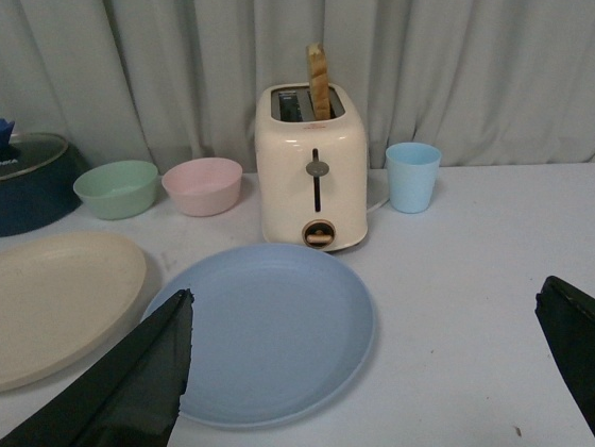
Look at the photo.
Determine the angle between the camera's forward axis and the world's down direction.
around 56°
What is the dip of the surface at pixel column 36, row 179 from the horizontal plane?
around 90°
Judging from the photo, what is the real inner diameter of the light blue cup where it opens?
around 8.3 cm
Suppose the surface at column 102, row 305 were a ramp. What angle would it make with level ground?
around 4°
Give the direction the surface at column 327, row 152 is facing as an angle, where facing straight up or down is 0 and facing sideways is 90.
around 70°
